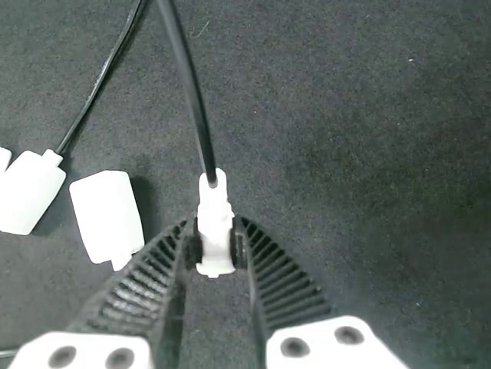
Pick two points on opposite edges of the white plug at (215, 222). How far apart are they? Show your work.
Real size ≈ 1.2 cm
Endpoints: (198, 223), (232, 222)
Apparent size = √((232 − 198)² + (223 − 222)²) = 34 px
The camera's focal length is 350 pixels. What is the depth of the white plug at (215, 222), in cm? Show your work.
Distance from the camera = focal length × real size ÷ apparent size = 350 × 1.2 ÷ 34 = 12.4 cm
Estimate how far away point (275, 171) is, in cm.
18.8
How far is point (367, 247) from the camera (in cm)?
16.8
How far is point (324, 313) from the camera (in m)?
0.09
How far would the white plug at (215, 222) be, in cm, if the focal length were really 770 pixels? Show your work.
Distance from the camera = focal length × real size ÷ apparent size = 770 × 1.2 ÷ 34 = 27.2 cm
